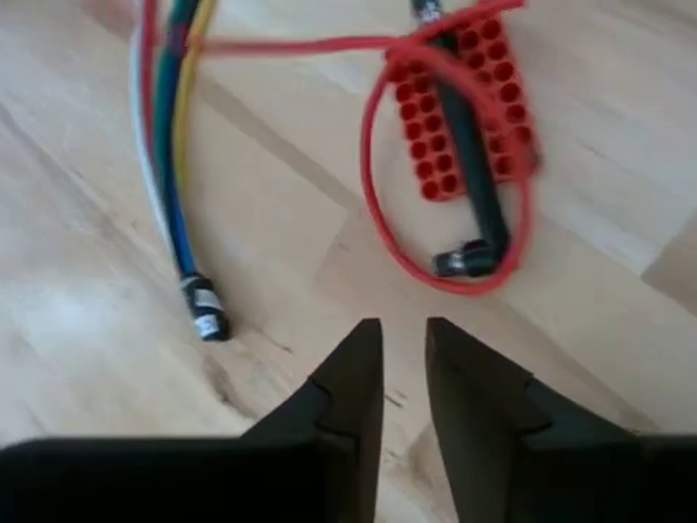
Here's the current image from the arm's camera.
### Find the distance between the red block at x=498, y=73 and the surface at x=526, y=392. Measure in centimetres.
It comes to 13.3 cm.

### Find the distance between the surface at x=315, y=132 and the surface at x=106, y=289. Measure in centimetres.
It comes to 17.4 cm.

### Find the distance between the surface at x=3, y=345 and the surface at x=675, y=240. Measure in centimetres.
It comes to 42.5 cm.

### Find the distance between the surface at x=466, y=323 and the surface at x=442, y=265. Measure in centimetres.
It comes to 2.8 cm.

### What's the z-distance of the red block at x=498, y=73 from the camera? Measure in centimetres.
16.6 cm.

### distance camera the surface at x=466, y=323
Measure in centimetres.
I'd estimate 19.3 cm.

